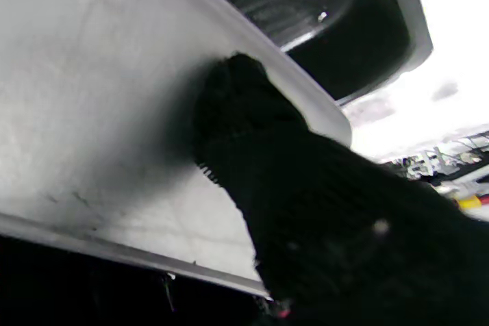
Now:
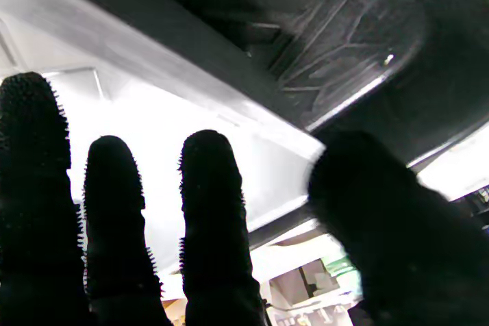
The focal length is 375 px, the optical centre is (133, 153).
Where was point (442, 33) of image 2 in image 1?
[366, 0]
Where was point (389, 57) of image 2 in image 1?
[322, 15]
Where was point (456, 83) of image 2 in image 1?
[367, 46]
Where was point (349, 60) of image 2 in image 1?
[288, 10]
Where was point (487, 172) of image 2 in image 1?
[394, 149]
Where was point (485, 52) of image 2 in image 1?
[391, 21]
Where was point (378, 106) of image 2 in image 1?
[306, 58]
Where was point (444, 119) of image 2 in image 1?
[351, 76]
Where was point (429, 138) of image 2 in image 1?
[337, 91]
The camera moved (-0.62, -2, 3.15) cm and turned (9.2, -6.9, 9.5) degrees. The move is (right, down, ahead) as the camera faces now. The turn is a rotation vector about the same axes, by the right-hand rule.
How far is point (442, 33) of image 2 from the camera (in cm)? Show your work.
Same point in image 1: (366, 0)
Lens distortion: small
Without the rotation = (366, 0) rotated by (-9.2, 6.9, -9.5) degrees = (392, 17)
Parallax in x = 392 - 442 = -50 px
Pixels from centre = 392 - 133 = 259 px
Depth = (focal length * move right - pixels from centre * move ahead) / parallax = (375 * (-0.62) - 259 * 3.15) / (-50) = (-232.5 - 815.85) / (-50) = -1048.35 / (-50) = 21.0 cm
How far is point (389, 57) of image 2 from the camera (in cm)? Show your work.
Same point in image 1: (322, 15)
Lens distortion: small
Without the rotation = (322, 15) rotated by (-9.2, 6.9, -9.5) degrees = (349, 40)
Parallax in x = 349 - 389 = -40 px
Pixels from centre = 349 - 133 = 216 px
Depth = (focal length * move right - pixels from centre * move ahead) / parallax = (375 * (-0.62) - 216 * 3.15) / (-40) = (-232.5 - 680.4) / (-40) = -912.9 / (-40) = 22.8 cm
